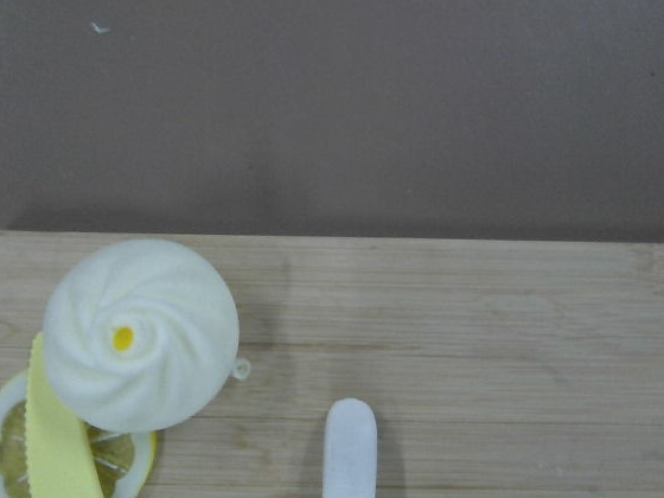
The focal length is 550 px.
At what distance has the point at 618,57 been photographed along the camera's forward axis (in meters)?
0.221

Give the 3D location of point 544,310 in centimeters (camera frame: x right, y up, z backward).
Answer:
(7.5, -2.2, -19.7)

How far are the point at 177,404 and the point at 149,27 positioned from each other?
14.5 centimetres

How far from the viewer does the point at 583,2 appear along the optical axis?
0.728ft

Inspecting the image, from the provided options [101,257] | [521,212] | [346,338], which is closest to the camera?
[101,257]

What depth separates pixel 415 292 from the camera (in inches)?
7.70

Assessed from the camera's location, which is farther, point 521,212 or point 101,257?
point 521,212

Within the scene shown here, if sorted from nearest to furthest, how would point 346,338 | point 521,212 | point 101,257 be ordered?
1. point 101,257
2. point 346,338
3. point 521,212

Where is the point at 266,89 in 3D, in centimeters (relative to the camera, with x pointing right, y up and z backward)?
(-2.6, 6.2, -21.4)

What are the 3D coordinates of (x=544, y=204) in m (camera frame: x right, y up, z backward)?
(0.083, 0.017, -0.215)

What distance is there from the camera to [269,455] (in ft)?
0.621

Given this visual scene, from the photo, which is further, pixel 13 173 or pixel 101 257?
pixel 13 173

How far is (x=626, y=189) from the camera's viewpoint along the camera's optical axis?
21.7 cm

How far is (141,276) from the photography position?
15.8cm

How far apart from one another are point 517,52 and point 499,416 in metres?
0.140

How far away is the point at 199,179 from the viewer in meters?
0.211

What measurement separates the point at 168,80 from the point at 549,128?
0.151 meters

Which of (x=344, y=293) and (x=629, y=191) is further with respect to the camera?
(x=629, y=191)

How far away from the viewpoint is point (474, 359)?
19.5cm

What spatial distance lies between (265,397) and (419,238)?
0.078 metres

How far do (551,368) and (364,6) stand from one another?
15.5cm

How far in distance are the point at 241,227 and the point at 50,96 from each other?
9.0cm

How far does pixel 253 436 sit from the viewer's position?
0.190m
